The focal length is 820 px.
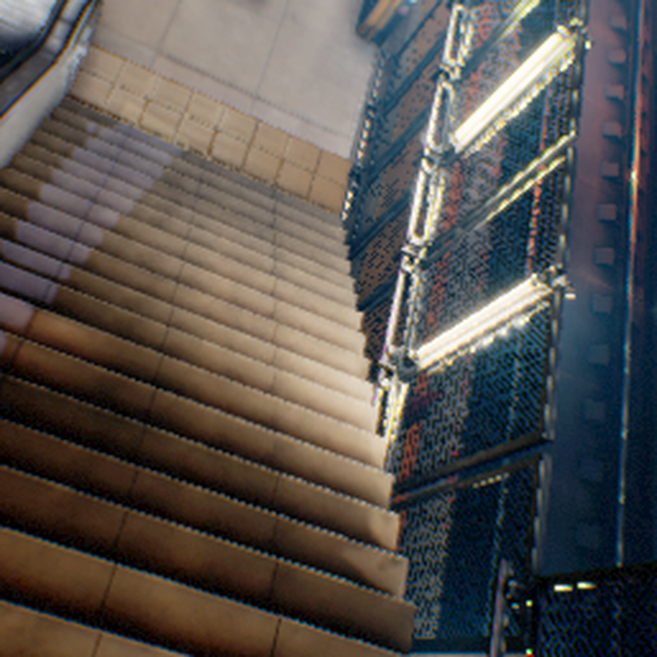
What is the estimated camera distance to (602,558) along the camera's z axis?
42.0ft

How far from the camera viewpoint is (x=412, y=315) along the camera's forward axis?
8.19m

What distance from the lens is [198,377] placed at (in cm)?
654

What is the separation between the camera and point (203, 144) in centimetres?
1089

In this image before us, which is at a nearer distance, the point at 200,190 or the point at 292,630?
the point at 292,630

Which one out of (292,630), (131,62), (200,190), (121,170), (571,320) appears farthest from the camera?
(571,320)

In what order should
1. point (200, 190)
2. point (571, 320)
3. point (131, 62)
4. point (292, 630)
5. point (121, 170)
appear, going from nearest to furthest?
point (292, 630) < point (121, 170) < point (200, 190) < point (131, 62) < point (571, 320)

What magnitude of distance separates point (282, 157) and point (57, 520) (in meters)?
7.46

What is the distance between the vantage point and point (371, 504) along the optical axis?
653 centimetres

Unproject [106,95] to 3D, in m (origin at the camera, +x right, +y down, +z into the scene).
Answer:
(-2.99, -3.12, 10.53)

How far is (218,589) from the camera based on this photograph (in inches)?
201

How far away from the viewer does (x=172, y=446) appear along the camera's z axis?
19.0 ft

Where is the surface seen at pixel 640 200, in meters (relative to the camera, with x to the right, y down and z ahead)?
(5.94, -2.52, 16.00)

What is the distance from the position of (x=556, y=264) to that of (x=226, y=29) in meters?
7.64

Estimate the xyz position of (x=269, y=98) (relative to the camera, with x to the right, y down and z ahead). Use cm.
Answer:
(-89, -337, 1162)

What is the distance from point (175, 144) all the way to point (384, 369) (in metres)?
4.76

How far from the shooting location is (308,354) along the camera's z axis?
7.90m

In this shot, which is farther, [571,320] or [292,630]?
[571,320]

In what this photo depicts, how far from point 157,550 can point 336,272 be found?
508cm

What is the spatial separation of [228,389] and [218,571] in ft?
5.86

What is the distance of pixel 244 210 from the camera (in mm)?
9905

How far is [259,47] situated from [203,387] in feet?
23.3

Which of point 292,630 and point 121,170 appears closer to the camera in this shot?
point 292,630
